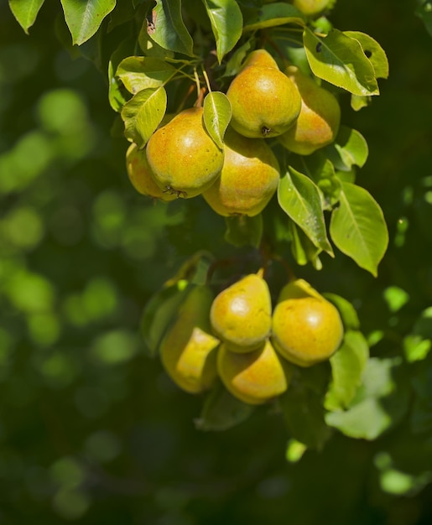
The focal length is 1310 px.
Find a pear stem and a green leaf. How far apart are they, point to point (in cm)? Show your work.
Pear stem: pixel (199, 90), depth: about 95.6 cm
Green leaf: pixel (359, 227), depth: about 101.5 cm
Gap in the image plane: about 15.9 cm
Depth gap = 101.5 - 95.6 = 5.9 cm
Straight-line distance = sqrt(gap in the image plane^2 + depth gap^2) = sqrt(15.9^2 + 5.9^2) = 17.0 cm
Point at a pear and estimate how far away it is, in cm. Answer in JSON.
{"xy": [191, 344], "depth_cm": 106.1}
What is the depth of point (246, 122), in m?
0.933
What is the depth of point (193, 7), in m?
1.022
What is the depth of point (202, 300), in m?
1.085
